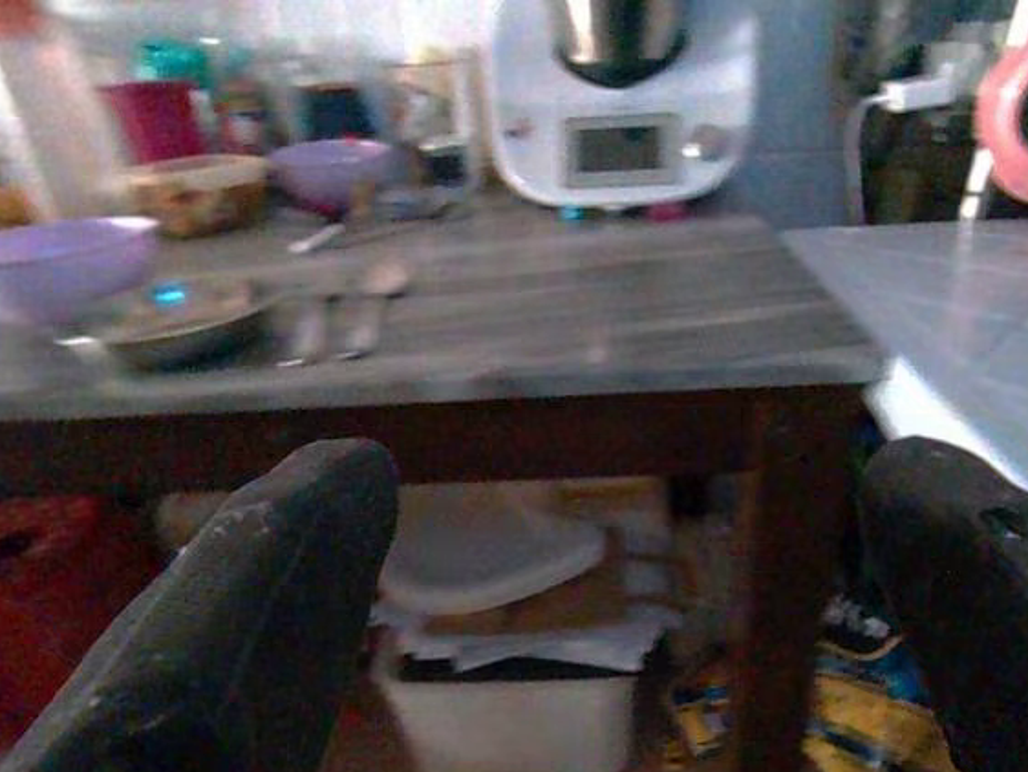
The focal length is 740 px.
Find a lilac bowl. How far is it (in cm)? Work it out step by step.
Location: (321, 172)
Edges: (277, 177), (388, 177)
Size in pixels = 388 - 277 = 111 px
Actual size ≈ 12.3 cm
Distance from the camera = focal length · actual size / size in pixels = 740 · 12.3 / 111 = 82.0 cm
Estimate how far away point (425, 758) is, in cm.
96.8
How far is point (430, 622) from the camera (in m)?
0.89
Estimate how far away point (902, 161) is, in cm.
85.8
